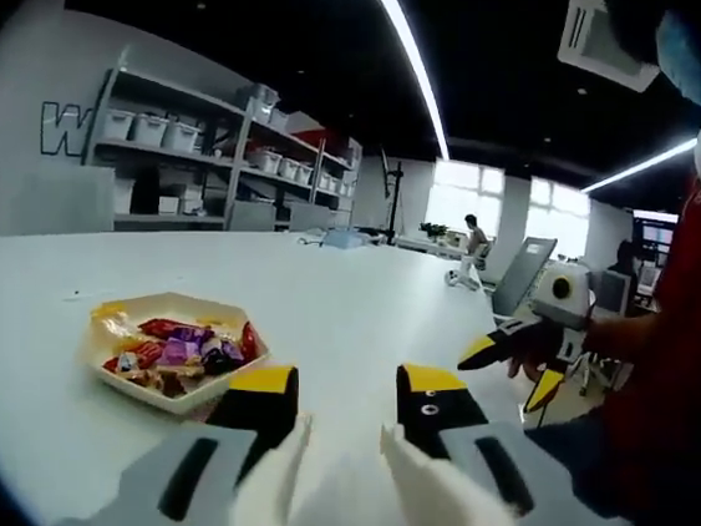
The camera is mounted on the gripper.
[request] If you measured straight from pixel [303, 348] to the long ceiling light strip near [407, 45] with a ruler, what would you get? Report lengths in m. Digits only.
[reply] 2.52
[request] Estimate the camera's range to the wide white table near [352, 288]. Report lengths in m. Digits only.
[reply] 0.65
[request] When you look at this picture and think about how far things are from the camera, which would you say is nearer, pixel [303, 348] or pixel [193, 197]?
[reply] pixel [303, 348]
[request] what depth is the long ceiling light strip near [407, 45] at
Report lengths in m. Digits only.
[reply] 1.69
